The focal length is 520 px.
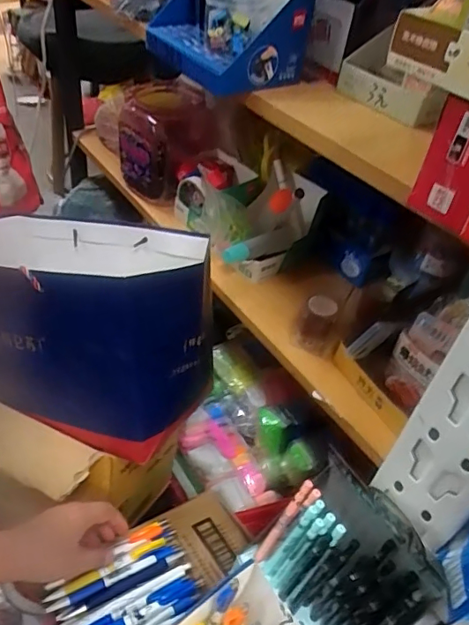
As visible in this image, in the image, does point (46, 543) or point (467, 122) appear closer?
point (467, 122)

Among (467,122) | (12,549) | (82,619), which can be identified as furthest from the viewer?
(82,619)

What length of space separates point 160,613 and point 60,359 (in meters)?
0.27

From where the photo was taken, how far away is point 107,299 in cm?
47.6

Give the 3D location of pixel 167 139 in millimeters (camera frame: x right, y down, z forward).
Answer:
(-103, -261, 801)

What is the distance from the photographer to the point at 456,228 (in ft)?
1.27

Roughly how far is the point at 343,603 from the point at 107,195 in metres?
0.81

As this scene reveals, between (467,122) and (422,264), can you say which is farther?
(422,264)

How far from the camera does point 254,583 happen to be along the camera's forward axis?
1.381 ft

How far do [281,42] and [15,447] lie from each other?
19.88 inches

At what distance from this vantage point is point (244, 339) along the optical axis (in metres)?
0.94

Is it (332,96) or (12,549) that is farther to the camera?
(332,96)

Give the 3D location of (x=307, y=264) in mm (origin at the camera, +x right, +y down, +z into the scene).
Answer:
(108, -70, 799)

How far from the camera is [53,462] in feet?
1.79

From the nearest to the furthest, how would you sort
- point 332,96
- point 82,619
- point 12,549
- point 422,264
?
1. point 12,549
2. point 82,619
3. point 332,96
4. point 422,264

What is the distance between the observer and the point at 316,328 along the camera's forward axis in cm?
64.6

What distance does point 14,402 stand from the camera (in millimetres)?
573

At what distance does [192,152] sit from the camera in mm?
843

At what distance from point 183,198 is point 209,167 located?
6.1 centimetres

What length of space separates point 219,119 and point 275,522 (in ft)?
1.97

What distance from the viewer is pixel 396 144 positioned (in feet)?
1.63

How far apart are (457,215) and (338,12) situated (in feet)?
0.92

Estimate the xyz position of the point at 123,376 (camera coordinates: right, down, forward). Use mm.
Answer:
(-113, 66, 520)
